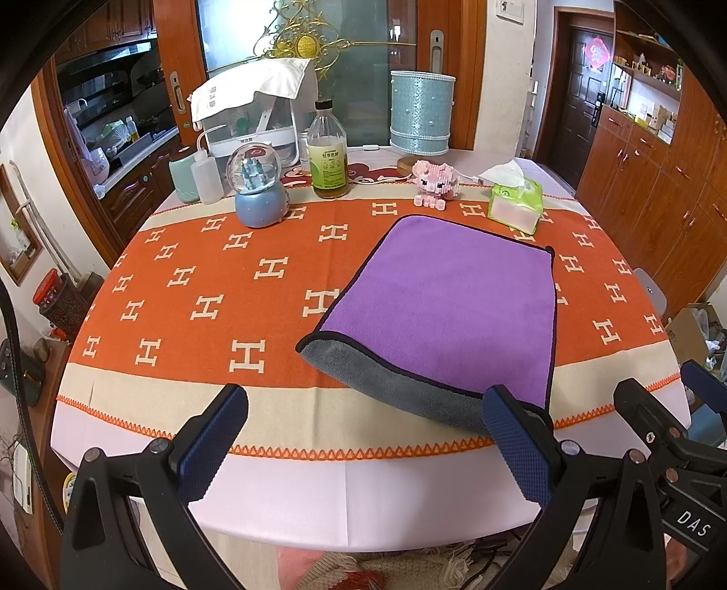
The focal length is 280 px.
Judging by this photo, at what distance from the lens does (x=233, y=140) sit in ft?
1.805

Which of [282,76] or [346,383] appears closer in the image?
[346,383]

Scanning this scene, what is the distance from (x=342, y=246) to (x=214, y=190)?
1.217ft

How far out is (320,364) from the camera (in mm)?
288

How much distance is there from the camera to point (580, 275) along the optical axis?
1.261 feet

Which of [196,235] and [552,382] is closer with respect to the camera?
[552,382]

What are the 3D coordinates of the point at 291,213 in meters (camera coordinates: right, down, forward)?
(-0.134, -0.178, 0.497)

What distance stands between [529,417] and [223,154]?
0.777 metres

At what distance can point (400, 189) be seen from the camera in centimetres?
54.3

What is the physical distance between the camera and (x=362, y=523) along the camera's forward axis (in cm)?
20.3

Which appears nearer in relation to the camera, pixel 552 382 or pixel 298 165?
pixel 552 382

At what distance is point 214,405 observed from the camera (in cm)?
8.9

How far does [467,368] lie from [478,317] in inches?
2.96

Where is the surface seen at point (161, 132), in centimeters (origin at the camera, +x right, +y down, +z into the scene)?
(-145.3, -127.1, 133.6)

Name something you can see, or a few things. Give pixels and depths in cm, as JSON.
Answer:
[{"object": "orange H-pattern cloth", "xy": [191, 291], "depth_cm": 38.5}]

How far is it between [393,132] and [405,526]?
662mm

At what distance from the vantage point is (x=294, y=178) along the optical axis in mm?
598

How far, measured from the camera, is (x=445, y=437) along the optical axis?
25.1 cm
